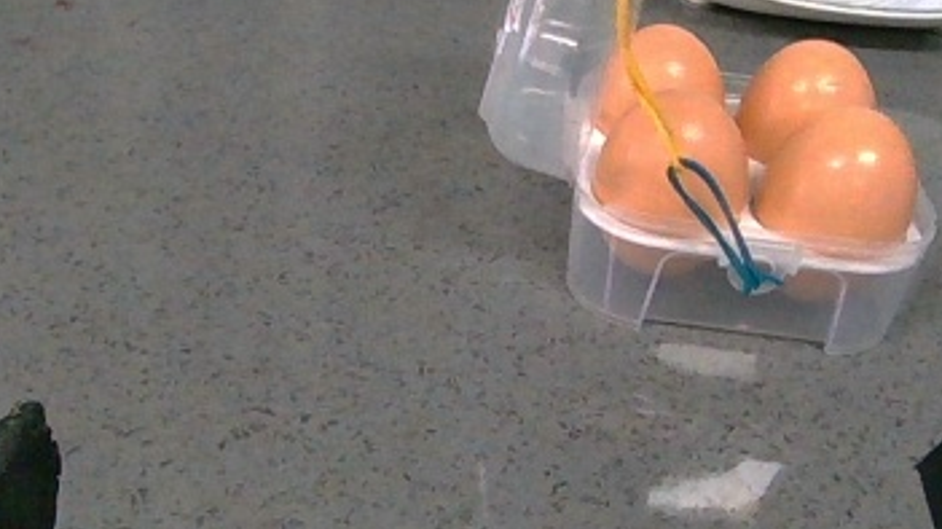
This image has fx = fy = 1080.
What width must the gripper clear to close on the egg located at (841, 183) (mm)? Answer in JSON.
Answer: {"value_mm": 39}
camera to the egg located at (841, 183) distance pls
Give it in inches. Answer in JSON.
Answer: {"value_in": 12}
